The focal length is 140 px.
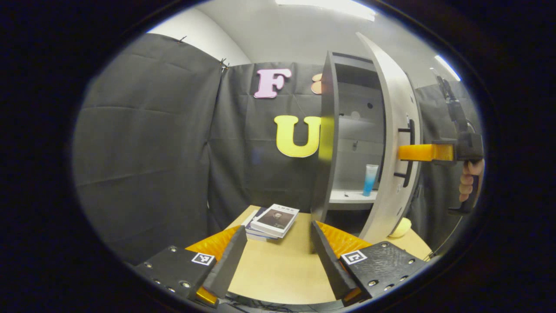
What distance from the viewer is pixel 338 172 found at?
0.713m

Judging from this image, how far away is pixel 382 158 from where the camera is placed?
644 millimetres

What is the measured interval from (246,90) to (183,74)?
0.563 meters

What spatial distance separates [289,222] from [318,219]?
0.696 ft

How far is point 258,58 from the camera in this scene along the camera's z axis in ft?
6.940

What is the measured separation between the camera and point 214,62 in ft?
3.017

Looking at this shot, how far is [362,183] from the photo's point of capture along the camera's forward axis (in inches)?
25.10

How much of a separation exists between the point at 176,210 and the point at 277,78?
136.6 cm

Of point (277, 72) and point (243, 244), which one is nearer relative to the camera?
point (243, 244)

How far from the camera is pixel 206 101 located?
0.923 metres

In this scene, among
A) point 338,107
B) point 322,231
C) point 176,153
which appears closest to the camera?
point 322,231

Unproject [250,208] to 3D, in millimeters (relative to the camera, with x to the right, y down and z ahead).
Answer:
(-201, 426, 949)

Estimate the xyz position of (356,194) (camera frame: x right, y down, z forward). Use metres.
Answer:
(0.313, 0.166, 0.469)

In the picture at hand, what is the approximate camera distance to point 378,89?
59.8 centimetres

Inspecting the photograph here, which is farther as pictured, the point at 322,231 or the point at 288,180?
the point at 288,180

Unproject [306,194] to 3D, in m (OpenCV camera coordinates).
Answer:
(0.205, 0.298, 0.941)

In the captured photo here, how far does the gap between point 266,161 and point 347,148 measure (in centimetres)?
55.3

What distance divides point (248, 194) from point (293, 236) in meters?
0.512

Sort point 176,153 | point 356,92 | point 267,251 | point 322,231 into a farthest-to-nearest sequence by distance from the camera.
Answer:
point 176,153 > point 356,92 > point 267,251 > point 322,231

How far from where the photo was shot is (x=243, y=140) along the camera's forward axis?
0.997 metres

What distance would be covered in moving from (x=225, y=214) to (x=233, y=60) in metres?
2.398

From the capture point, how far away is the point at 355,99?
0.658 m

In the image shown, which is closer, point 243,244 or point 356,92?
point 243,244
